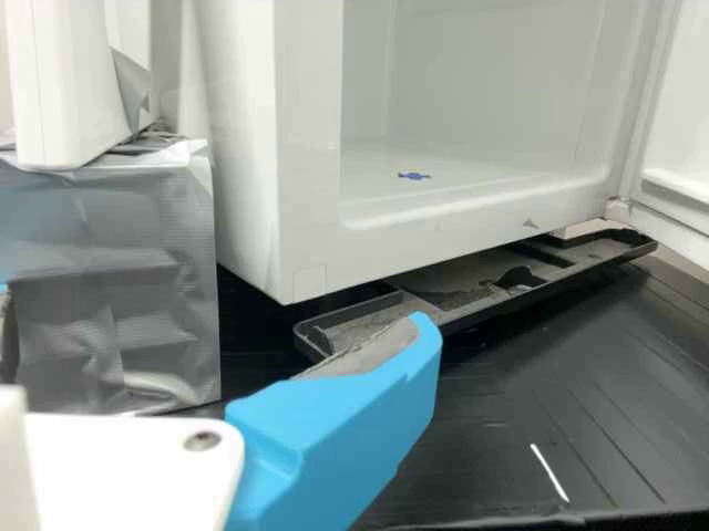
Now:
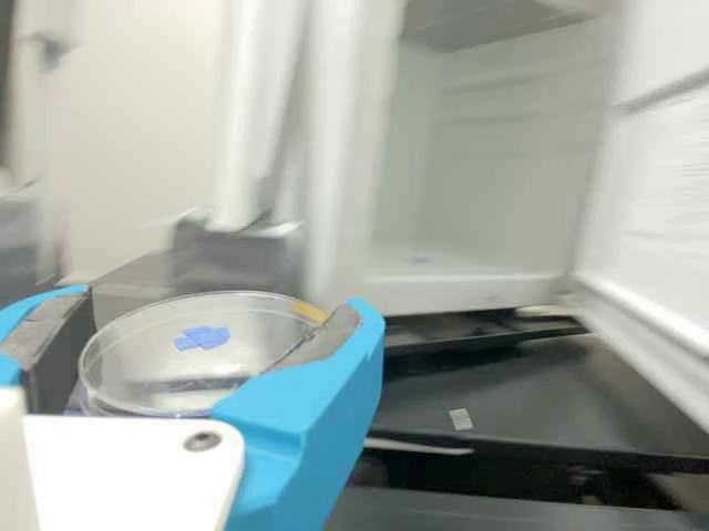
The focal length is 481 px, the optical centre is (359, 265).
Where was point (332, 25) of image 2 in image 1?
out of view
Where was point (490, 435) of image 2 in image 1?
[613, 503]
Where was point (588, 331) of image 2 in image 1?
[654, 249]
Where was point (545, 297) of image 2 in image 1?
[594, 208]
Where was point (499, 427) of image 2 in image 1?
[619, 477]
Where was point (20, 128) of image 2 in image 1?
out of view
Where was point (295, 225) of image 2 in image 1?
[201, 143]
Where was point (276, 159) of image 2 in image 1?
[159, 28]
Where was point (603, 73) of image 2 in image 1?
out of view
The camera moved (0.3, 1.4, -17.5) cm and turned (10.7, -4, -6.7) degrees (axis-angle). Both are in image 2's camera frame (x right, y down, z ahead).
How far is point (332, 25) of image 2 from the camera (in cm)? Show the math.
Match in image 1: out of view, so can't triangulate
Depth ≈ 38.9 cm
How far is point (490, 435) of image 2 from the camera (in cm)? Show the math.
Match in image 1: (613, 503)
Lens distortion: small
Without the rotation = (613, 503) rotated by (-10.7, 4, 6.7) degrees = (654, 679)
Shift in y = 679 - 435 = 244 px
Pixels from centre = 679 - 265 = 414 px
Depth = (focal length × move down - pixels from centre × move ahead) / shift = (481 × 1.4 - 414 × (-17.5)) / 244 = (673.4 - (-7245)) / 244 = 7918.4 / 244 = 32.5 cm
